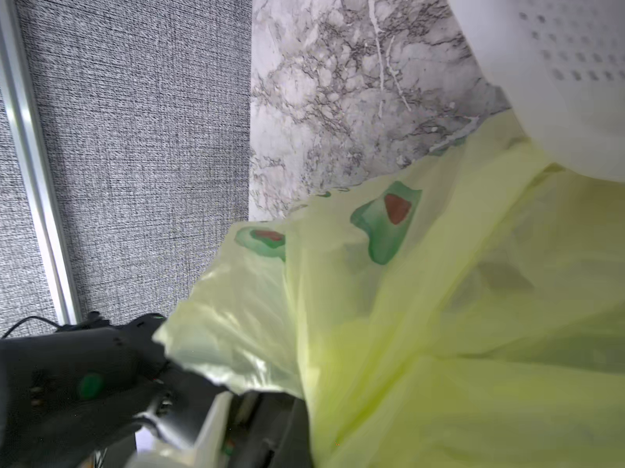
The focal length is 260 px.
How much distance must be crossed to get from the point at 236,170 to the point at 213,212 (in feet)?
0.403

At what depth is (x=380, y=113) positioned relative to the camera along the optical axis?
30.1 centimetres

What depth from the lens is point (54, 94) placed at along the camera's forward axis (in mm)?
490

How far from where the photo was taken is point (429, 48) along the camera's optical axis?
24.3cm

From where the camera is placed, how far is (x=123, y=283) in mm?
648

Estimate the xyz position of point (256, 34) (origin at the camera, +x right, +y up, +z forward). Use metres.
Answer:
(-0.117, 0.394, 0.549)

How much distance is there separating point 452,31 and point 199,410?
33.7 cm

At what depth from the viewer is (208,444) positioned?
158mm

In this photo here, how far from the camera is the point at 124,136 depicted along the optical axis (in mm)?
564

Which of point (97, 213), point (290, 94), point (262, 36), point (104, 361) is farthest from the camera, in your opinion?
point (97, 213)

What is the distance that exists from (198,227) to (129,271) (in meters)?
0.179

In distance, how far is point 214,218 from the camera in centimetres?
72.2

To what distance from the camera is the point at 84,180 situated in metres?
0.551

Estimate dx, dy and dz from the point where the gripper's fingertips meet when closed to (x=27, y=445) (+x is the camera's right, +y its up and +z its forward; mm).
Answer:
(-119, -32, 16)

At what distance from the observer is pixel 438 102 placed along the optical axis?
0.796 ft

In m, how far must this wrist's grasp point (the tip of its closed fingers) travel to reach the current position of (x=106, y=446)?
0.125

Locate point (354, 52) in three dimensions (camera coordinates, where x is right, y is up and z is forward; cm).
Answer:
(5.3, 21.5, 32.4)

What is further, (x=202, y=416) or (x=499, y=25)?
(x=202, y=416)

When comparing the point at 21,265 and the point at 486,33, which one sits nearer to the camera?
the point at 486,33

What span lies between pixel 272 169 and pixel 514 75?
1.580 ft

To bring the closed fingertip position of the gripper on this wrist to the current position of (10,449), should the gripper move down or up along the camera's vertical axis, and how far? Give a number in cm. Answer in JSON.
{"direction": "down", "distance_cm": 3.1}

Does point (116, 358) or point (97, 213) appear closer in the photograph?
point (116, 358)

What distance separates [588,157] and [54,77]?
2.398ft

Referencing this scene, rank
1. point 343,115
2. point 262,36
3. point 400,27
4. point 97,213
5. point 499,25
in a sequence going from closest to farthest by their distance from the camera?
point 499,25
point 400,27
point 343,115
point 262,36
point 97,213

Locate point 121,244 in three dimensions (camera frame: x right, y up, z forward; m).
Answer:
(-0.439, -0.021, 0.621)

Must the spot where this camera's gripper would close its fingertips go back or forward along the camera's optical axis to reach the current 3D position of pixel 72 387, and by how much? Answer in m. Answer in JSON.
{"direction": "forward", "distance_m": 0.035}

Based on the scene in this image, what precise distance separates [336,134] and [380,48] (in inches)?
4.43
